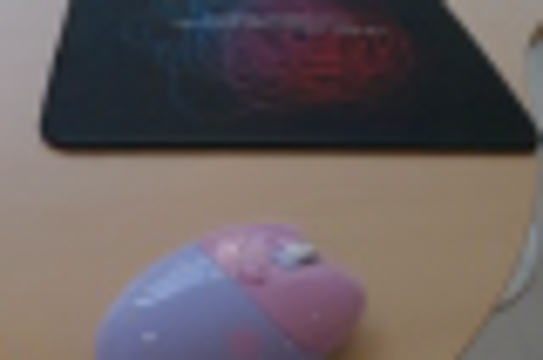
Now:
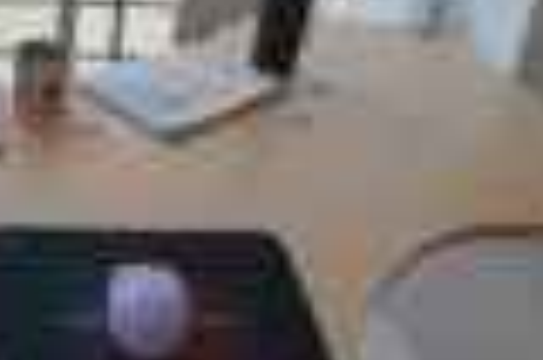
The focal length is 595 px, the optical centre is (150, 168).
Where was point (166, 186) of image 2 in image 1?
out of view
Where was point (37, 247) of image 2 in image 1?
out of view
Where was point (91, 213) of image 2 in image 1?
out of view
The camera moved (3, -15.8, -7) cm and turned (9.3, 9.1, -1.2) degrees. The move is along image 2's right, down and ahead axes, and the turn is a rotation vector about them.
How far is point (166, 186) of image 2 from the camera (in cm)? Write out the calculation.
Same point in image 1: out of view, so can't triangulate
Depth by eye ~ 66.4 cm
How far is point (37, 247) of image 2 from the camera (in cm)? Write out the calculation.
Same point in image 1: out of view, so can't triangulate
Depth by eye ~ 54.7 cm
